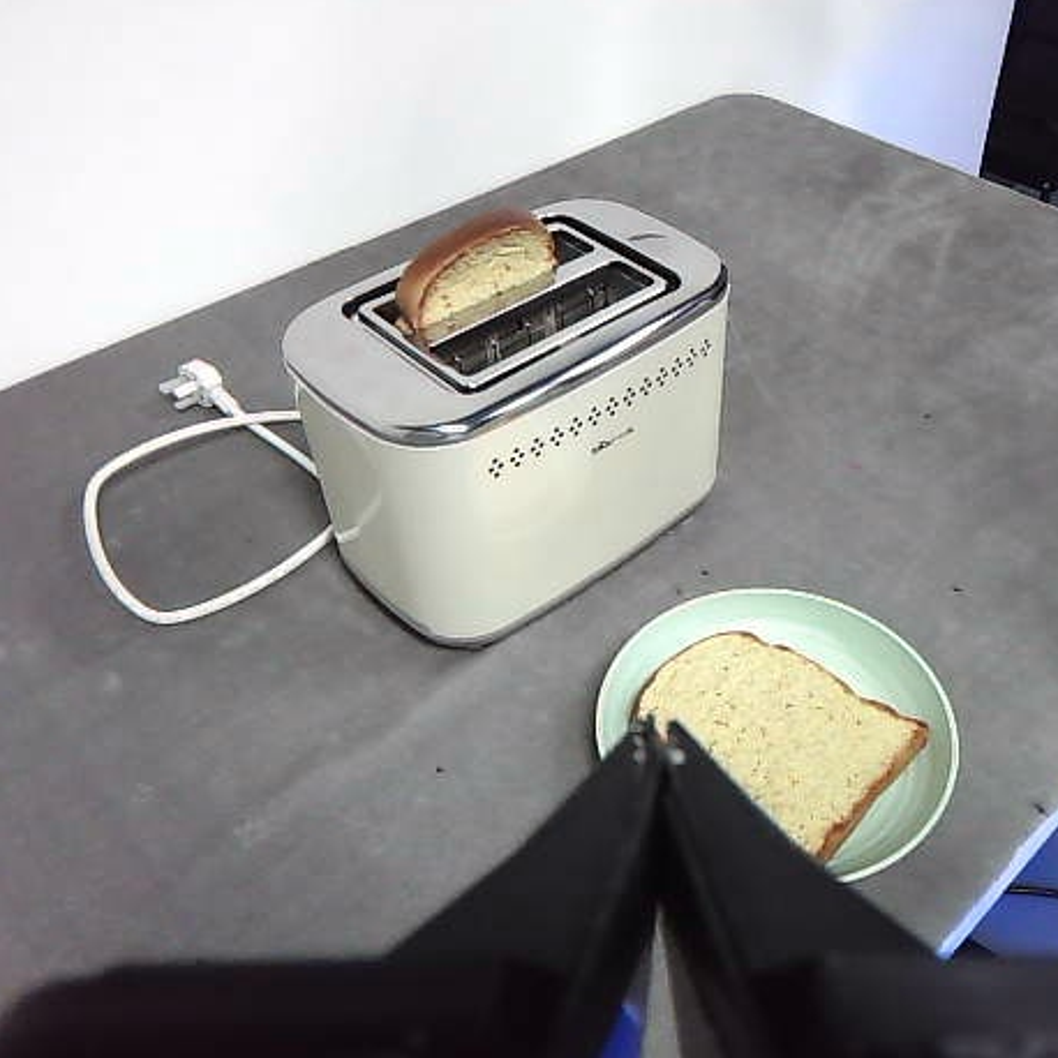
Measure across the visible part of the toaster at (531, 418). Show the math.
Physical size: about 25.4 cm
Edge pixels: (327, 500), (724, 342)
Apparent size = sqrt((724 - 327)^2 + (500 - 342)^2) = 427 px
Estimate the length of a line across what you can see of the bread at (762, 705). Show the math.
Physical size: about 14.1 cm
Edge pixels: (689, 647), (878, 796)
Apparent size = sqrt((878 - 689)^2 + (796 - 647)^2) = 241 px
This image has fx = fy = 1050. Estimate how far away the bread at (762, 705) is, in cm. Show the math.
Depth = focal length * physical size / apparent size = 1050 * 14.1 / 241 = 61.4 cm
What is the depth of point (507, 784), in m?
0.581
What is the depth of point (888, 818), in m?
0.557
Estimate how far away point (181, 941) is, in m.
0.519
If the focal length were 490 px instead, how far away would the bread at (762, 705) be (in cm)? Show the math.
Depth = focal length * physical size / apparent size = 490 * 14.1 / 241 = 28.7 cm
